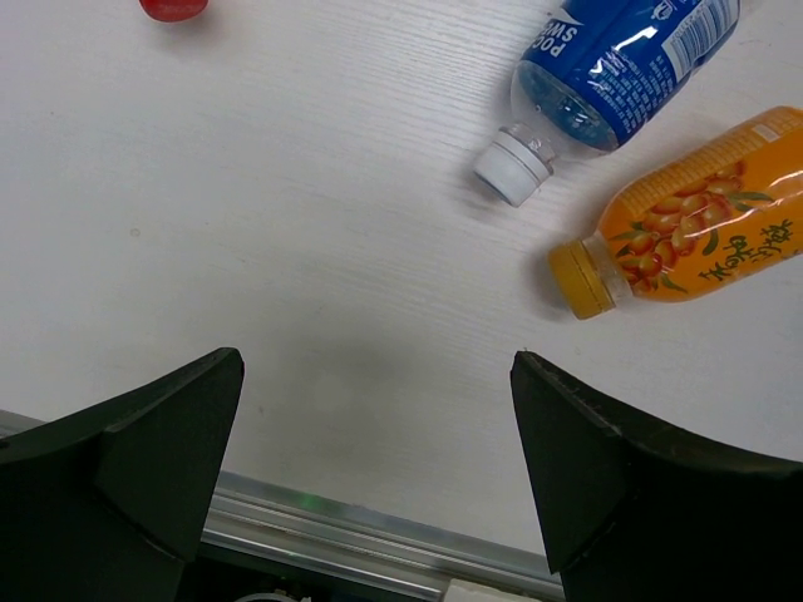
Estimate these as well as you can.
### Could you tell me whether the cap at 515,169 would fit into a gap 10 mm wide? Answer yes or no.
No

